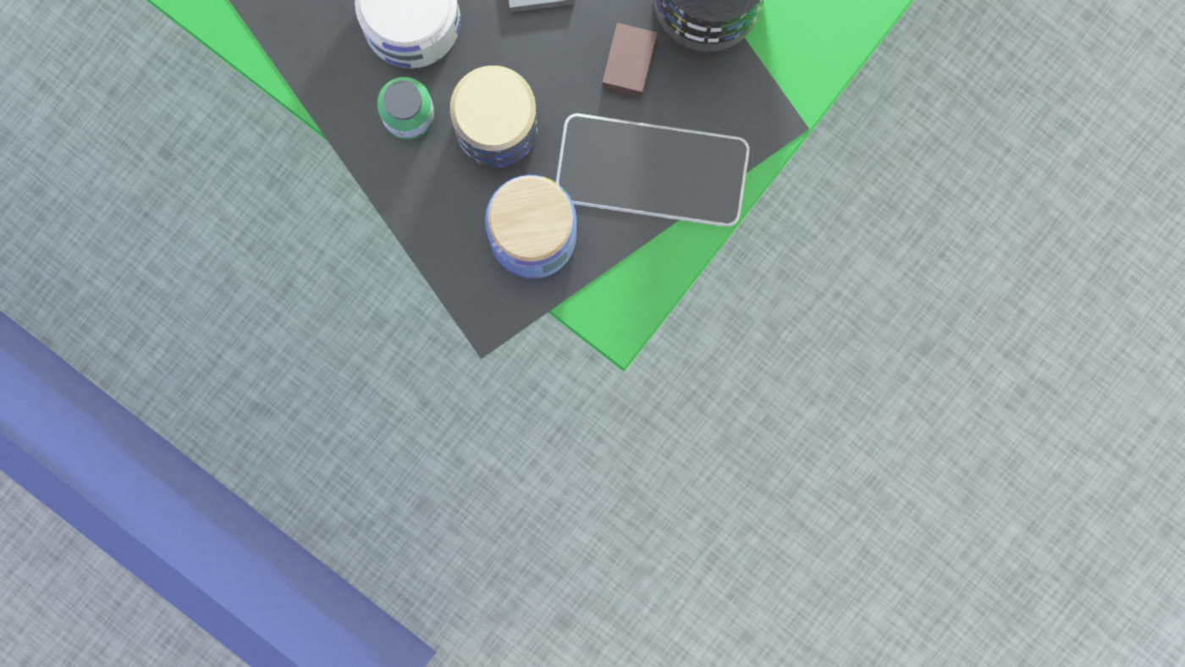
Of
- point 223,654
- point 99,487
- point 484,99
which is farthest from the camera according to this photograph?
point 223,654

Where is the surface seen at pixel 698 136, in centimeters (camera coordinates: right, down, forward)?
(8.5, -15.8, 265.1)

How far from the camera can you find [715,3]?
7.973 feet

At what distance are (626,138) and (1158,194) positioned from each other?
955 mm

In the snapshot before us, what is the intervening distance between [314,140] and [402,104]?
86.3 centimetres

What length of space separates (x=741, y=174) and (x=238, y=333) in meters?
0.913

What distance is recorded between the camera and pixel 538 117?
2660 mm

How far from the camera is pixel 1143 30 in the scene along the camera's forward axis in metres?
3.434

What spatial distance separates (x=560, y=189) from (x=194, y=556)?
15.79 inches

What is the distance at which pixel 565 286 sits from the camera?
2.651 metres

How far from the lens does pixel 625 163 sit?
8.692ft

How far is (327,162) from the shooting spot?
342.2 centimetres

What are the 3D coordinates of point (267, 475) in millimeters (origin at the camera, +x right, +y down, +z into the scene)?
(-335, 146, 3402)

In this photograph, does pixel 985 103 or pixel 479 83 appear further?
pixel 985 103

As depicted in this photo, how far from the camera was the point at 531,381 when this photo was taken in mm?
3409

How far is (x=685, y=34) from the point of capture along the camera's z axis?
2.605 meters

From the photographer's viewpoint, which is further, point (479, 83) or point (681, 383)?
point (681, 383)

